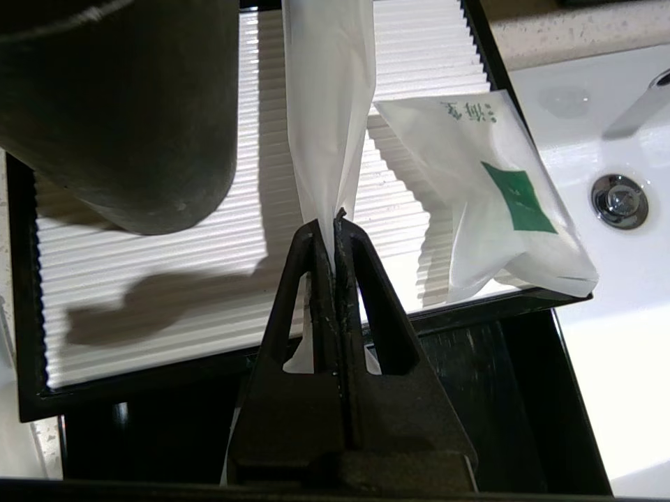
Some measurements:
What's the as-the-crow-flies distance from the long sachet near (325, 104) to the spot at (429, 327)? No need to be exact.
roughly 9 cm
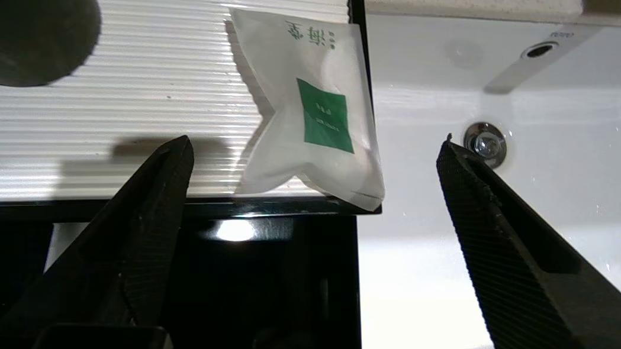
What's the as-the-crow-flies distance from the small squarish sachet near (314, 111) to the spot at (588, 80)? No need to be exact.
roughly 46 cm
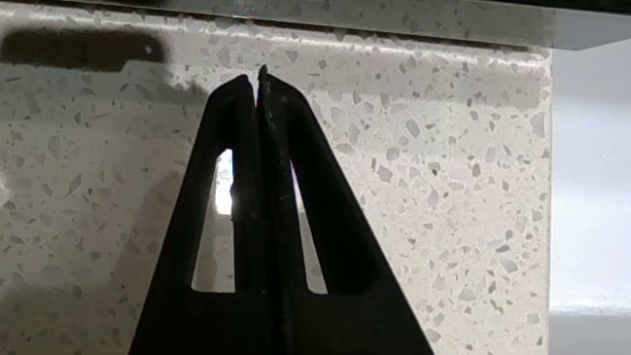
What's the as-the-crow-flies distance from the spot at (76, 159) to the spot at (48, 177)? No need to be exact.
roughly 1 cm
